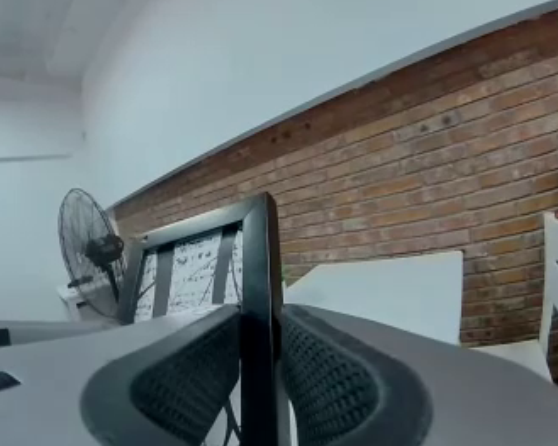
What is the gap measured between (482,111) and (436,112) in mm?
156

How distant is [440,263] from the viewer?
30.24 inches

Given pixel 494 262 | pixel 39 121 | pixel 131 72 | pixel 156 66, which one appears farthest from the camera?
pixel 39 121

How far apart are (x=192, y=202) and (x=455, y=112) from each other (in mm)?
1490

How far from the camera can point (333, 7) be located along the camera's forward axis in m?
0.734

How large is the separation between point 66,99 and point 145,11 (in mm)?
1767

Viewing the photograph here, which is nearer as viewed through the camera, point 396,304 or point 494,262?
point 396,304

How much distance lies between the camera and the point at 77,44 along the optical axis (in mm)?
1758

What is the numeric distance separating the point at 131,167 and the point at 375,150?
1.765 metres

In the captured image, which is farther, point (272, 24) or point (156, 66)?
point (156, 66)

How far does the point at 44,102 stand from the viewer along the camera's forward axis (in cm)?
203.8

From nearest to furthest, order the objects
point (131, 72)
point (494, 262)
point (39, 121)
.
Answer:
point (494, 262) < point (131, 72) < point (39, 121)

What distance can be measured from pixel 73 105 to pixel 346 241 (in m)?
3.294

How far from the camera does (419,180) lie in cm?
86.0

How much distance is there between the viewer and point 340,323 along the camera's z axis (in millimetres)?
98

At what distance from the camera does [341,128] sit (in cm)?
97.7

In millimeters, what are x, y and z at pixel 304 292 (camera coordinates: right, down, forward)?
(88, 241, 892)

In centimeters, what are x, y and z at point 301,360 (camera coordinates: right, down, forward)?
(0.9, 5.4, 9.8)

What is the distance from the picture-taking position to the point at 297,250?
122.7 cm

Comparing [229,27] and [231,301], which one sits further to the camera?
[229,27]

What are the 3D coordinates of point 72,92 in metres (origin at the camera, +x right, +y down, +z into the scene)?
(-2.486, -1.490, 2.283)

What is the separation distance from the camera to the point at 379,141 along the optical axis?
90.8 centimetres

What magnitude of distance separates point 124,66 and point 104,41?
0.711 metres
